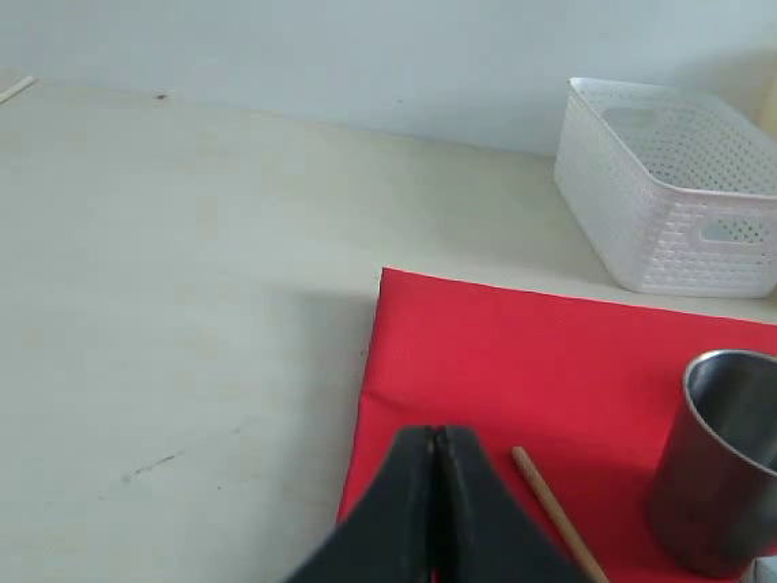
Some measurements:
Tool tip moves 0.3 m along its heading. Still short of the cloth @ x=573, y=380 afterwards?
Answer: Nope
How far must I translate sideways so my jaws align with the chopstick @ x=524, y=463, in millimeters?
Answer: Right 44 mm
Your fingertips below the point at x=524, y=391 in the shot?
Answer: Yep
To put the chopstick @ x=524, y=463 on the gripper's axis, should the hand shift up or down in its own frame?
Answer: Down
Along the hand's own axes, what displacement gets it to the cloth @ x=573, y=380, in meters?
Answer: Right 0.080 m; down 0.110 m; forward 0.246 m
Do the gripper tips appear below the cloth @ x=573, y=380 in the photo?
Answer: Yep
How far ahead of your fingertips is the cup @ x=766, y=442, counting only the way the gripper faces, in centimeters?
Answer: 17.5 cm
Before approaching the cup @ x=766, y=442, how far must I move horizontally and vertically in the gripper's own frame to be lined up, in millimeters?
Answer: Right 156 mm; down 105 mm
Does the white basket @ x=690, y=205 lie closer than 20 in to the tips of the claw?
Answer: Yep
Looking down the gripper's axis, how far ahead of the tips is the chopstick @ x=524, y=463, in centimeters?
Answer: 18.4 cm
